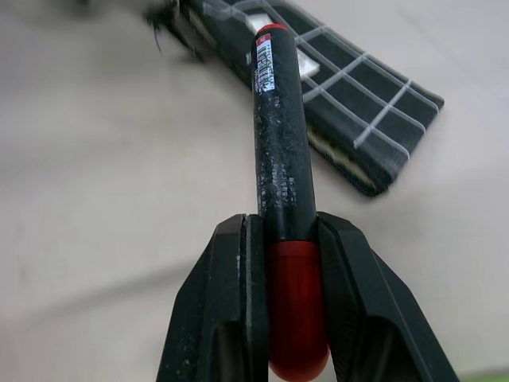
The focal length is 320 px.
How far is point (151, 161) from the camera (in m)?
0.178
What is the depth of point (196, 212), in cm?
16.5
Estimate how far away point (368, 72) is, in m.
0.226
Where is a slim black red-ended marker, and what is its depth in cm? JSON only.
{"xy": [299, 350], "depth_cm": 7.2}
